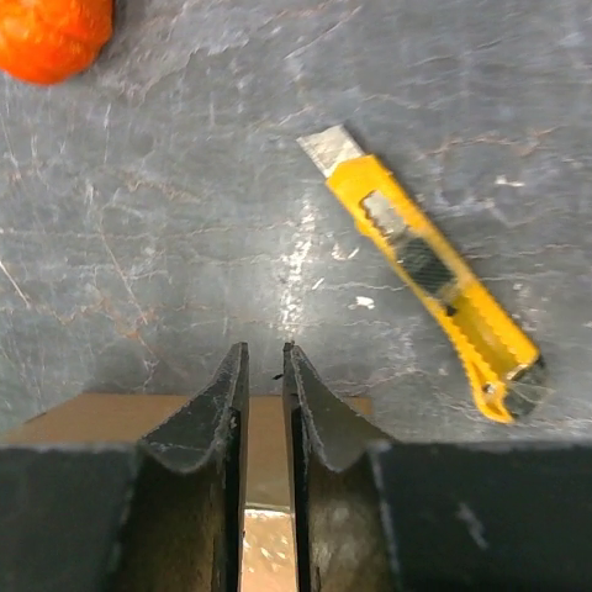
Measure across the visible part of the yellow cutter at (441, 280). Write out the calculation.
True span ≈ 14.4 cm
Edges: (336, 126), (530, 411)
Span in the image = √((530 - 336)² + (411 - 126)²) = 345 px
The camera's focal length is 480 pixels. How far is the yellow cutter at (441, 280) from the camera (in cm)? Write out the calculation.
Distance = focal length · true span / span in the image = 480 · 14.4 / 345 = 20.0 cm
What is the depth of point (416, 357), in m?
0.215
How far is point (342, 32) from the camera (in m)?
0.200
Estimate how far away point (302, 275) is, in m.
0.228
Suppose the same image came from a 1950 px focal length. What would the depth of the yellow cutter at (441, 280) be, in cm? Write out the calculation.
Distance = focal length · true span / span in the image = 1950 · 14.4 / 345 = 81.4 cm
